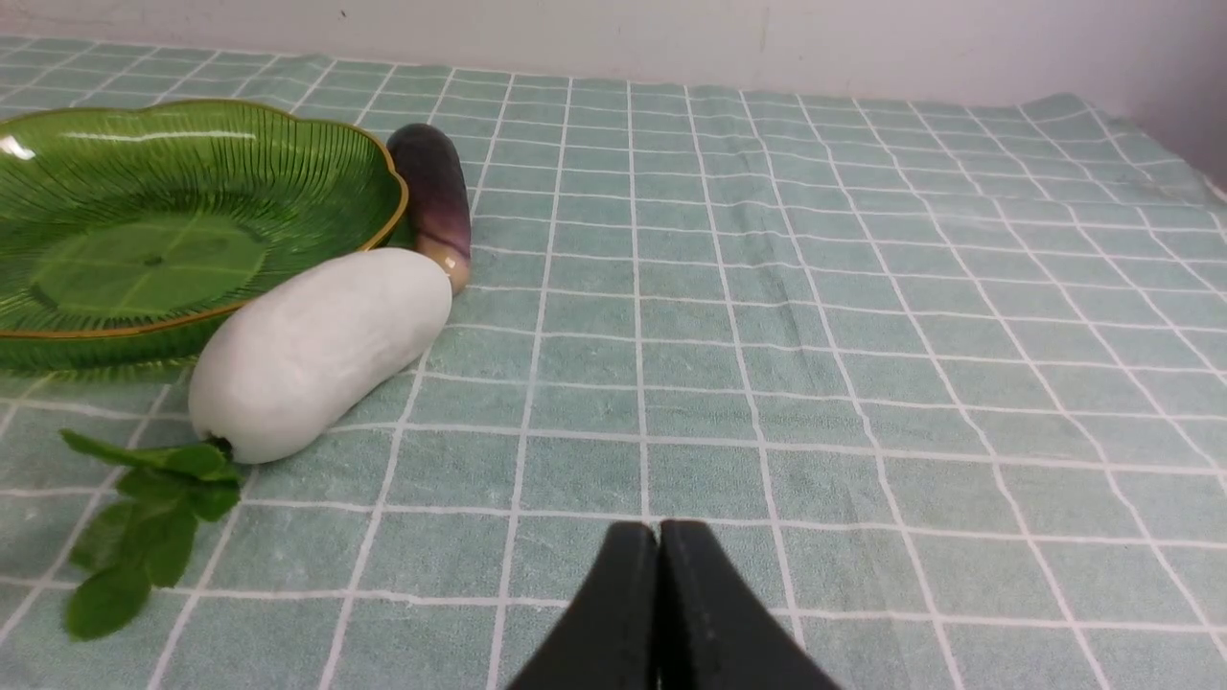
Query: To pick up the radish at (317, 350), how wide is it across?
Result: 0.052 metres.
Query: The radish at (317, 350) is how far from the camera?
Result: 0.312 metres.
